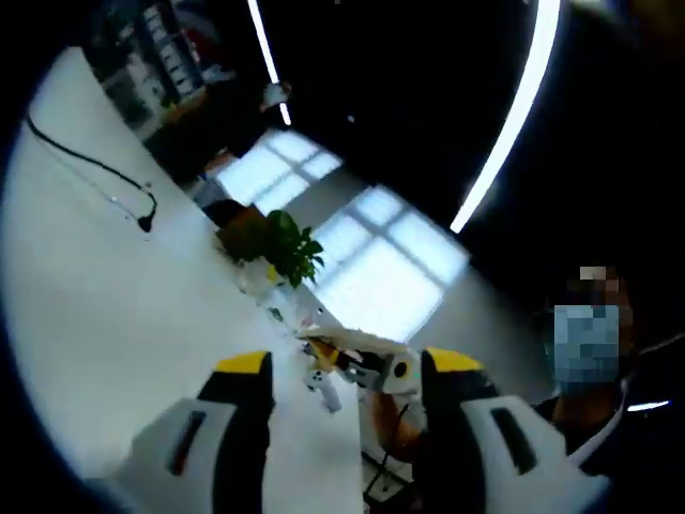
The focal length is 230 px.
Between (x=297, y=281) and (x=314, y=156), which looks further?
(x=314, y=156)

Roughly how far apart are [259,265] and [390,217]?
7.953 ft

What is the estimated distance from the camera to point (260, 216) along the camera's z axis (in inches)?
39.80

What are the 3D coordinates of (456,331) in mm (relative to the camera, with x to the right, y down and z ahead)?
(1307, 931, 2396)

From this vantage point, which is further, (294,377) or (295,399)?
(294,377)

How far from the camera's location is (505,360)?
219.4cm

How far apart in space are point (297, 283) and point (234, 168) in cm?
345.1

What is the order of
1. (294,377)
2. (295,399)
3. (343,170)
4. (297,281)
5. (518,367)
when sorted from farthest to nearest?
(343,170), (518,367), (297,281), (294,377), (295,399)

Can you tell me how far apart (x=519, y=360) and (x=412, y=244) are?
230.8cm

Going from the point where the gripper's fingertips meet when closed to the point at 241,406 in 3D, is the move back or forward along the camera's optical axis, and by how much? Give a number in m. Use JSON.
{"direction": "back", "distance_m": 0.063}

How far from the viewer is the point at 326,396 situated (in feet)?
1.618

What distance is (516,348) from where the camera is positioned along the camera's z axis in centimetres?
225.0

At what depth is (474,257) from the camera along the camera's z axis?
278.1cm

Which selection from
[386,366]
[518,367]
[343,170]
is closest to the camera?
[386,366]

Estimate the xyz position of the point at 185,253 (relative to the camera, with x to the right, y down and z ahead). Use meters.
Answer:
(-0.393, -0.003, 0.438)

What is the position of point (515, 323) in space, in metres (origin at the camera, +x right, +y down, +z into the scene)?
(2.324, 0.966, 2.394)

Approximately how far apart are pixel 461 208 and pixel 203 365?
2423mm

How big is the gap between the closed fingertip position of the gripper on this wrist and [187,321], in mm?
282

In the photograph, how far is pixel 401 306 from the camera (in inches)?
100.02

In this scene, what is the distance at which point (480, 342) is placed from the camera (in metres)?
2.322

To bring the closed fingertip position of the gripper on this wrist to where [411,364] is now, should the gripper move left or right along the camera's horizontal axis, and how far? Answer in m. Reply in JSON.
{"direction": "right", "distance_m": 0.090}

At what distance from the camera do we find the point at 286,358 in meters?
0.564

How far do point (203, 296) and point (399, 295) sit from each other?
7.939 feet

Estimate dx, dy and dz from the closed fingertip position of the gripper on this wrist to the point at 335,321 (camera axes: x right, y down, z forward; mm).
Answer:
(-148, 709, 2346)

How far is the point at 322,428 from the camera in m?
0.346

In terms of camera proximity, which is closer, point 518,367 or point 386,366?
point 386,366

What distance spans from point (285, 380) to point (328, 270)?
2318 millimetres
